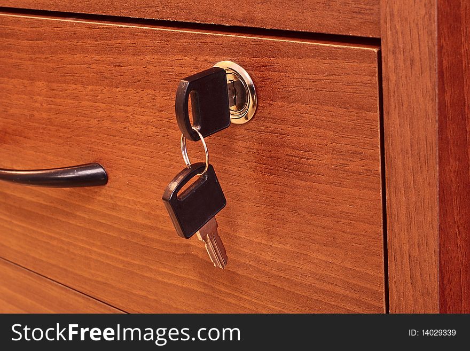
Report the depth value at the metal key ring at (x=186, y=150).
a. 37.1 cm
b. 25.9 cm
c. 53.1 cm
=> a
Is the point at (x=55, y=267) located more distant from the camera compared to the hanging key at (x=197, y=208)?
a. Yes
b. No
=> a
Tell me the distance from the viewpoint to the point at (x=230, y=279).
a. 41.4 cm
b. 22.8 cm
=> a
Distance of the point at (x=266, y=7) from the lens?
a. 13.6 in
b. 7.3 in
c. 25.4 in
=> a
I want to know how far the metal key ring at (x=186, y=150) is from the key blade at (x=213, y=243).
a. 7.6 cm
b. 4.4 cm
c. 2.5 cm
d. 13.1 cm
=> b
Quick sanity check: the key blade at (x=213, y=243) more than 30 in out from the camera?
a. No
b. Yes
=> a
